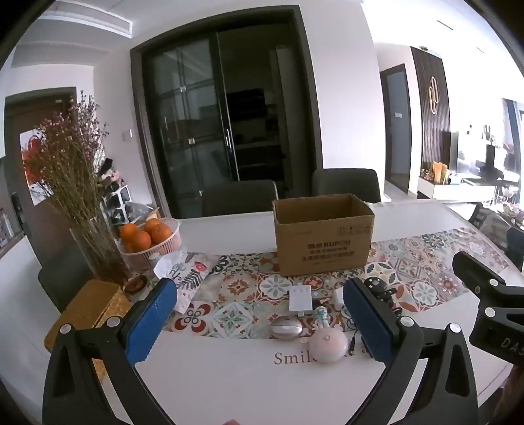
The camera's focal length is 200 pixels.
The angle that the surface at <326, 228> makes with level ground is 89 deg.
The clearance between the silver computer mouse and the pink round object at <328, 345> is 2.8cm.
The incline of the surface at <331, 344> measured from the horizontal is 7 deg.
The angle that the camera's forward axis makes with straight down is 66 deg.
